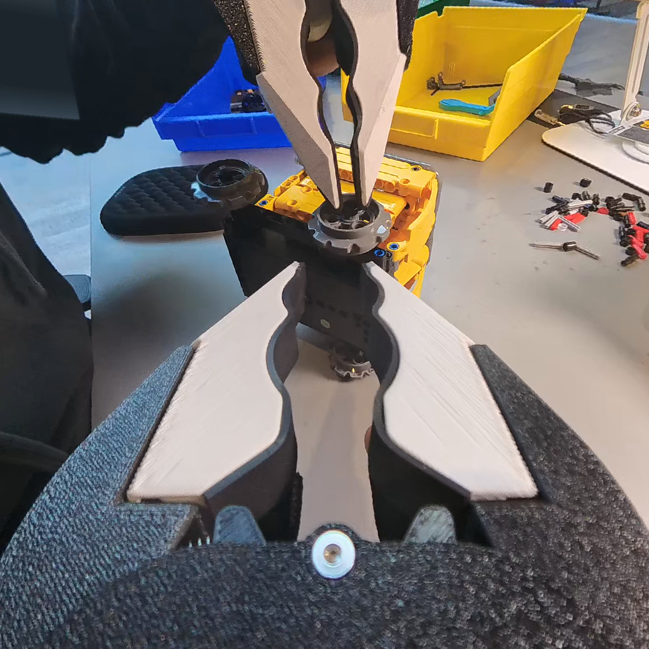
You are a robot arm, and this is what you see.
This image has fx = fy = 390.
the depth at the point at [44, 511]? No need to be exact. -> ~6 centimetres
is the camera less than 50 centimetres away from the point at [361, 399] -> yep
Which one is farther, camera-wise: the point at [510, 154] or the point at [363, 418]? -> the point at [510, 154]
i need the depth for the point at [598, 105]
No need to be exact. -> ~52 centimetres
